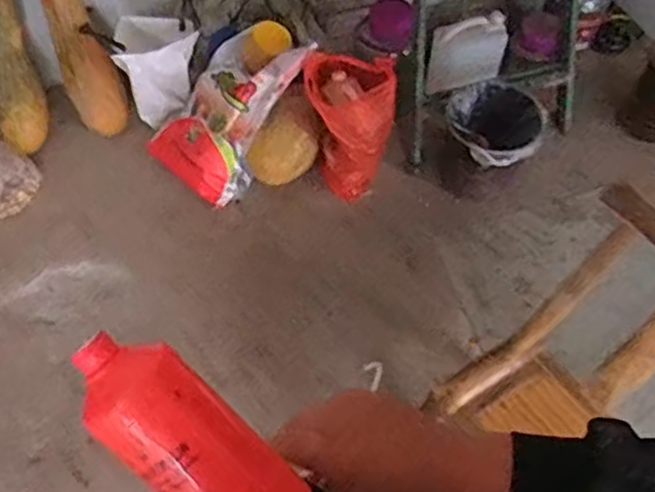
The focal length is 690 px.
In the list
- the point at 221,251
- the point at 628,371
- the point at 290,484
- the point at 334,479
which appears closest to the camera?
the point at 290,484

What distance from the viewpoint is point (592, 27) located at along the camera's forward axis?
82.67 inches

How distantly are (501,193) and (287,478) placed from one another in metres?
1.62

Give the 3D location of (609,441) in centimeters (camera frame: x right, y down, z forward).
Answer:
(19.7, 13.7, 49.6)

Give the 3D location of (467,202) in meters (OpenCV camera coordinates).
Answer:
(0.389, -0.123, 1.958)

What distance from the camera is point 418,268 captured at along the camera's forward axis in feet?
6.17

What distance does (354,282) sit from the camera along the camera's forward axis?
1.90m

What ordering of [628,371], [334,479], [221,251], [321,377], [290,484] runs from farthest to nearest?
[221,251] > [321,377] > [628,371] > [334,479] > [290,484]

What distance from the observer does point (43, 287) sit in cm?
184.8

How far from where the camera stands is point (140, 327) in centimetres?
176.9

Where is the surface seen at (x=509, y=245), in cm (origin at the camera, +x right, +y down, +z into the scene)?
(49.9, -0.3, 192.8)

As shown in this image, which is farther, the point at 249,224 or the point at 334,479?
the point at 249,224

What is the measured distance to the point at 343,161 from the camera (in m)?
1.92

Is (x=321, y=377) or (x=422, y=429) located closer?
(x=422, y=429)

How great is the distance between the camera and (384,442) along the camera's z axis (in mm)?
508

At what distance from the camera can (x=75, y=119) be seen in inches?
83.54

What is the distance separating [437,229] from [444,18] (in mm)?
612

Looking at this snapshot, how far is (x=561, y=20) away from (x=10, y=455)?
190.4cm

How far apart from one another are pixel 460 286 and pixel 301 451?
1.39m

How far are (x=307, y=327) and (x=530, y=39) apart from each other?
3.580 feet

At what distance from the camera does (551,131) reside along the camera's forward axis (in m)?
1.94

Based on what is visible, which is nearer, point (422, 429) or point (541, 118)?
point (422, 429)

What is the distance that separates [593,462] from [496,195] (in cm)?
152.5
